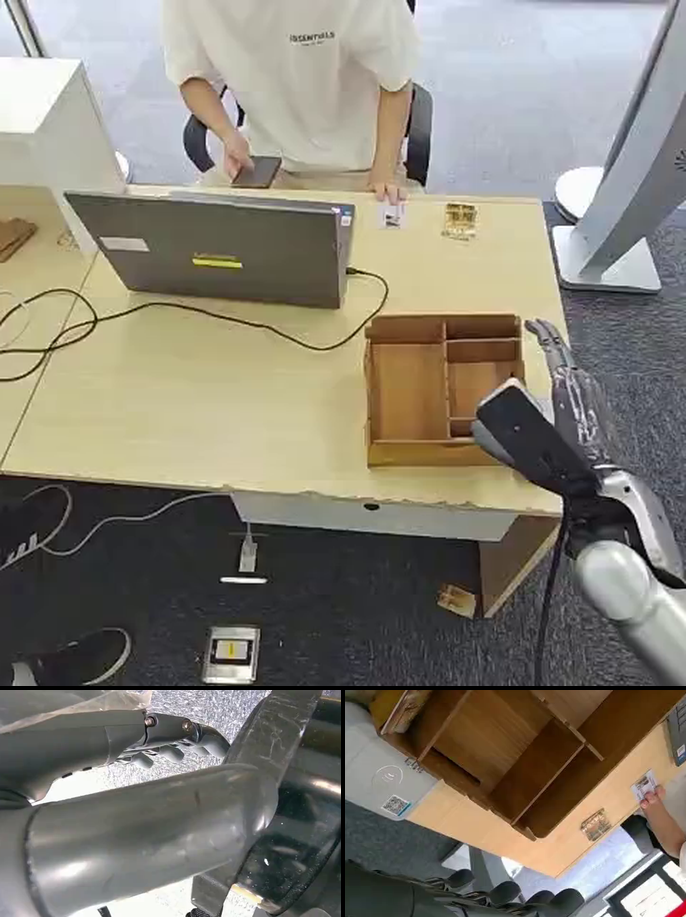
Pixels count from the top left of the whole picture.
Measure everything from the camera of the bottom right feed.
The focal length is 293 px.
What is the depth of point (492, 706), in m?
0.264
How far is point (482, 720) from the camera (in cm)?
26.9
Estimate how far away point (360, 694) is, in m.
0.250
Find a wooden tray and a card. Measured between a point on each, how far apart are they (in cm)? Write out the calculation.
Wooden tray: at (503, 746), depth ≈ 28.7 cm
Card: at (643, 784), depth ≈ 57.8 cm
Difference across the image ≈ 27.5 cm
Depth difference = 57.8 − 28.7 = 29.1 cm
Distance = √(difference across the image² + depth difference²) = √(27.5² + 29.1²) = 40.0 cm
